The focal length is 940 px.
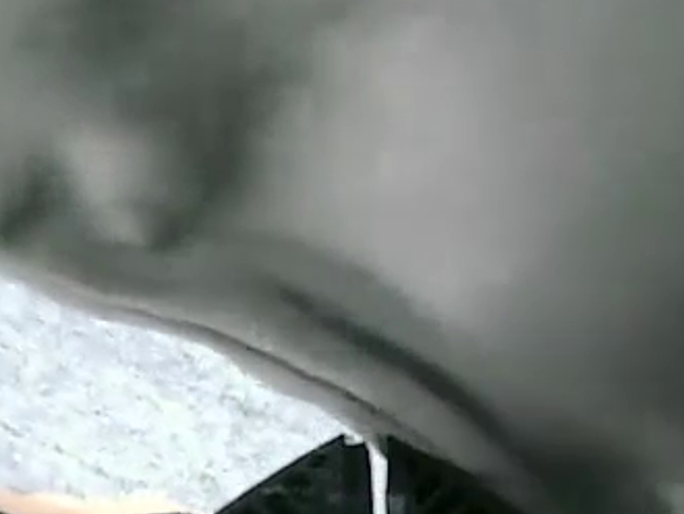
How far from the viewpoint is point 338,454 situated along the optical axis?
5.11 inches

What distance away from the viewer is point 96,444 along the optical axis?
20.7 centimetres

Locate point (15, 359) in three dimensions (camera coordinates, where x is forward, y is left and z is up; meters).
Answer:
(0.188, 0.063, -0.020)

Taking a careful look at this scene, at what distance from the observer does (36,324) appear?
0.575ft

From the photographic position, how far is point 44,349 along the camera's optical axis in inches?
7.14

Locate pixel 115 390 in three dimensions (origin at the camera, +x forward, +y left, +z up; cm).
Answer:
(18.7, 4.4, -2.6)

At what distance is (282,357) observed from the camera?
14.0 cm

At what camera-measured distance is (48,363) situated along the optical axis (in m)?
0.18

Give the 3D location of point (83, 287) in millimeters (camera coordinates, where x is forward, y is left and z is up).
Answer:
(144, 38, -5)

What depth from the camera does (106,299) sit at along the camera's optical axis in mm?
143

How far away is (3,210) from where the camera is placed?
5.62 inches

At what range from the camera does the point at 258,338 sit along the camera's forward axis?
0.459 ft
